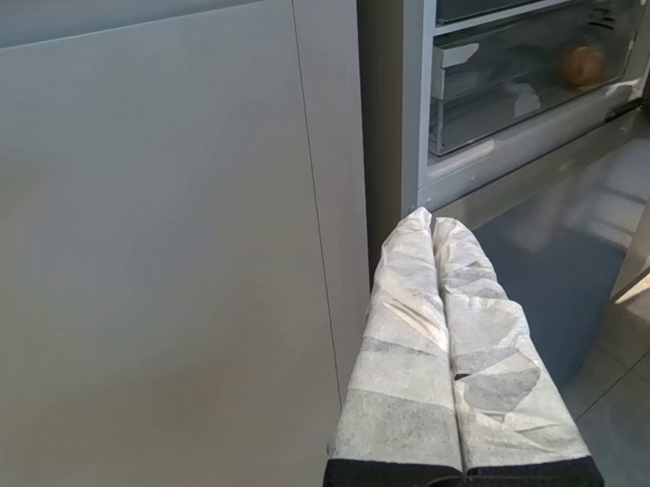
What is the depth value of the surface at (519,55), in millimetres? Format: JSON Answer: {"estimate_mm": 673}
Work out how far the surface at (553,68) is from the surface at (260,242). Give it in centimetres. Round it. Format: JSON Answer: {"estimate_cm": 52}
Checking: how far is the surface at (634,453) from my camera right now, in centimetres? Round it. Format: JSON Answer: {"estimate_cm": 117}
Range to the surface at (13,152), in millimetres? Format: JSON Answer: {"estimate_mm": 391}
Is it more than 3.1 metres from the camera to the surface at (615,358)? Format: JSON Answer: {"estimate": false}
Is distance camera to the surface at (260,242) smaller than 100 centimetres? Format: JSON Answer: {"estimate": true}
